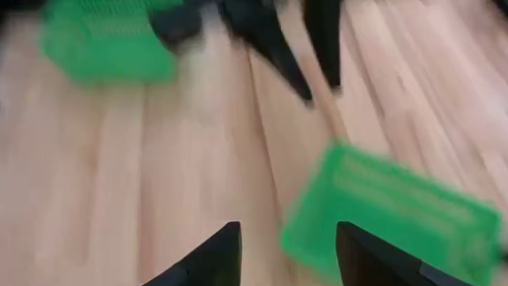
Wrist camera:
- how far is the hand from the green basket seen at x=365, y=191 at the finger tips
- Approximately 234 mm.
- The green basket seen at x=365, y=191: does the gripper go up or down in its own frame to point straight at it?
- Down.
